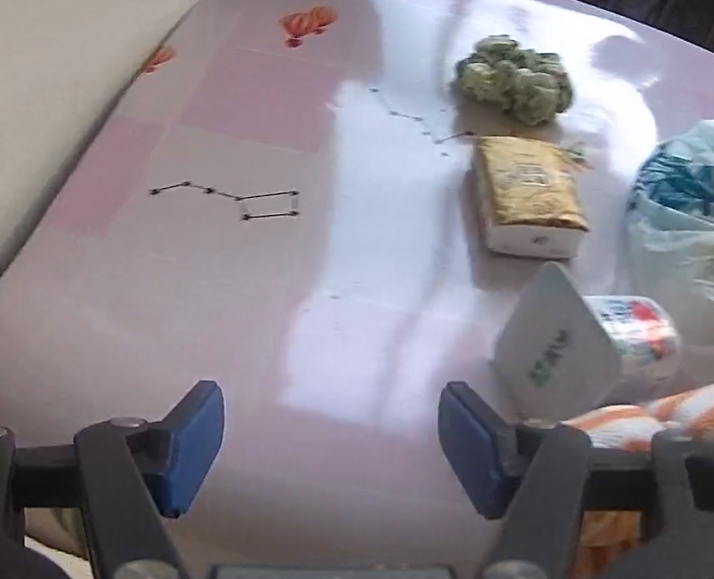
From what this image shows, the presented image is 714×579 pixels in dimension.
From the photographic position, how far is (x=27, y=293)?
26.5 cm

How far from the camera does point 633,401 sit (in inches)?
9.78

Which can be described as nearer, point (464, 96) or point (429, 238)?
point (429, 238)

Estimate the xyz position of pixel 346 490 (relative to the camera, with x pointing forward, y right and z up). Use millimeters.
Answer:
(241, -4, -80)

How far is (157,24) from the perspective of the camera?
39.5 centimetres

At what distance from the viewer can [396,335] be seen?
0.955 ft

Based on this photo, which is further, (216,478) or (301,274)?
(301,274)

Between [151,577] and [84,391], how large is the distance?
7.88 inches

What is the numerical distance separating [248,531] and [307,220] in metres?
0.17

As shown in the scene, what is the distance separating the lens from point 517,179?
32.9 centimetres

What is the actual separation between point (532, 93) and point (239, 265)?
22.8 cm

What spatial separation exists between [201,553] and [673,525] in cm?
19.3

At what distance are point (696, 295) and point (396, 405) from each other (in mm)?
154

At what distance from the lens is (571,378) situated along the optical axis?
0.24 m

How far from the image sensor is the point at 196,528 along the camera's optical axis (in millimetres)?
223

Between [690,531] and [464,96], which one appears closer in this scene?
[690,531]

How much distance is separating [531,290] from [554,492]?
191 millimetres

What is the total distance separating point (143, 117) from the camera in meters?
0.36

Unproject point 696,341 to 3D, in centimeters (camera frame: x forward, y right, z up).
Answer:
(26.8, 16.3, -2.7)

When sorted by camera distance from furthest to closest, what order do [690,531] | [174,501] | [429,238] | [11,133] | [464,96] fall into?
[464,96], [429,238], [11,133], [174,501], [690,531]

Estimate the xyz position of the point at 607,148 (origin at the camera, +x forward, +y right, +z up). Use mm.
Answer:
(409, 178, 97)

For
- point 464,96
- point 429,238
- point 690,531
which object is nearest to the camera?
point 690,531

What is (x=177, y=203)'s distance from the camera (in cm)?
32.1
